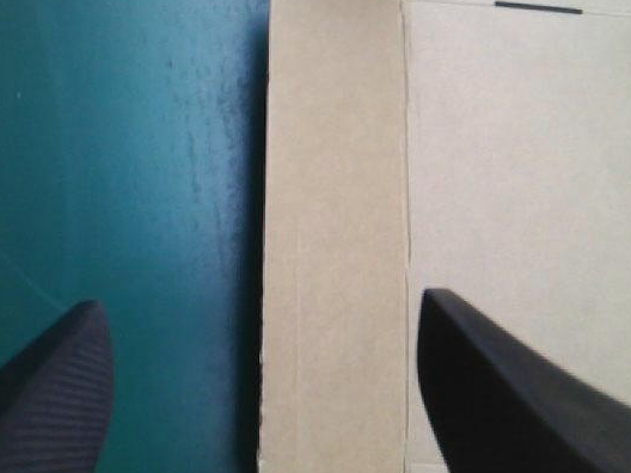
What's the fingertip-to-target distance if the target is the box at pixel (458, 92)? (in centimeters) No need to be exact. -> 28
